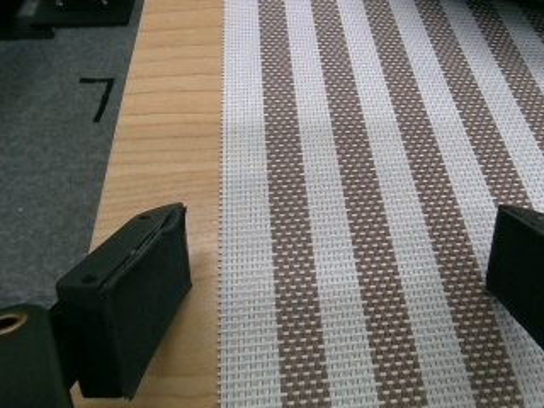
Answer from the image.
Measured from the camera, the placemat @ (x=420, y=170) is 113 mm away.
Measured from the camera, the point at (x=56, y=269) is 776 mm away.
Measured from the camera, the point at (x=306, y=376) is 88 mm away.
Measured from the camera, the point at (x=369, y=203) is 109 mm away.
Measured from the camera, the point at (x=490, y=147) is 116 mm away.
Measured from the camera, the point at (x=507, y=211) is 78 mm away.
